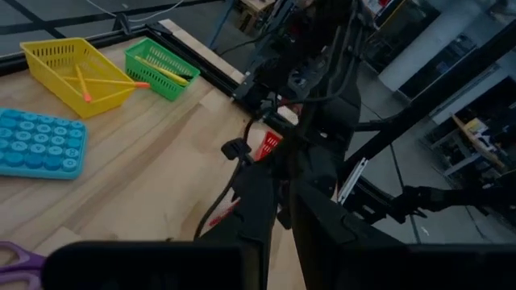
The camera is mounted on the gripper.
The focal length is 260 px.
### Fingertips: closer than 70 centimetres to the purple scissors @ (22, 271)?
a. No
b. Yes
b. Yes

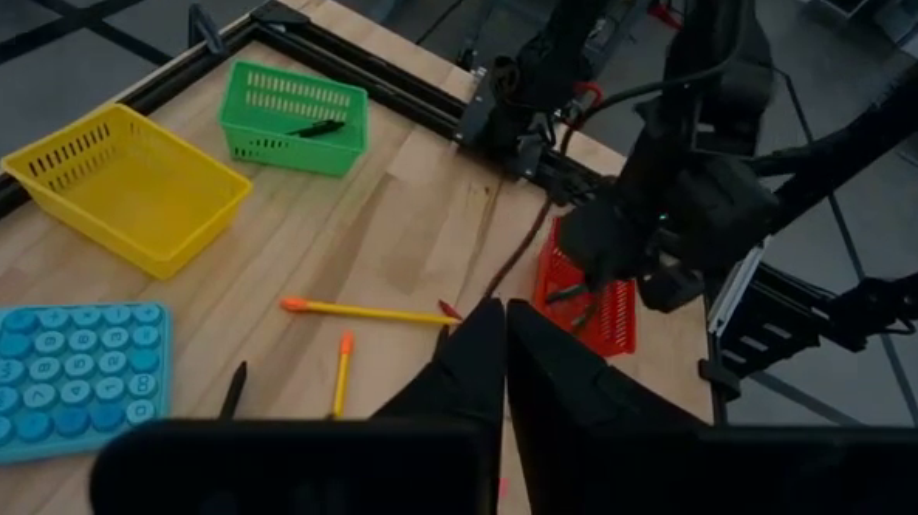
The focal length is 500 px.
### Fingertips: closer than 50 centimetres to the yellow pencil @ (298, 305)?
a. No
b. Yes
b. Yes

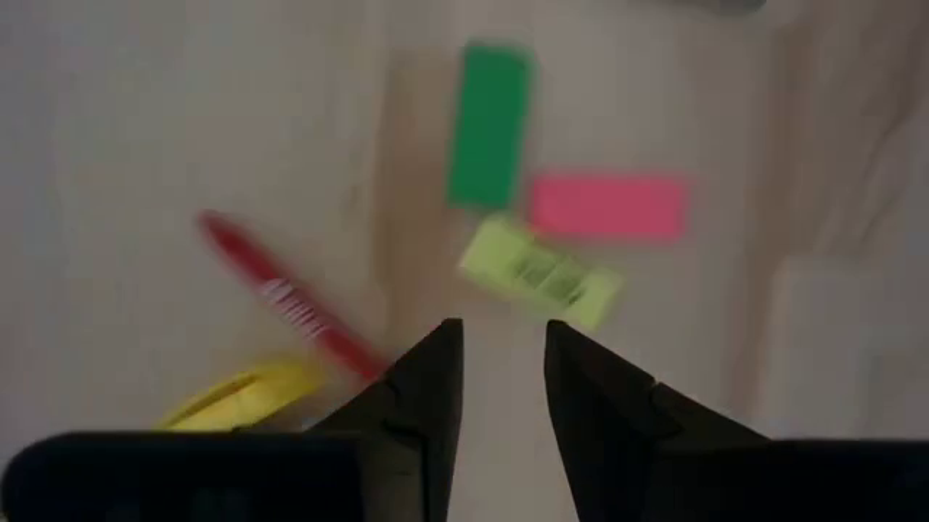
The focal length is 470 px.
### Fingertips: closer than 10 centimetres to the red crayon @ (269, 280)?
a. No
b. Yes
b. Yes

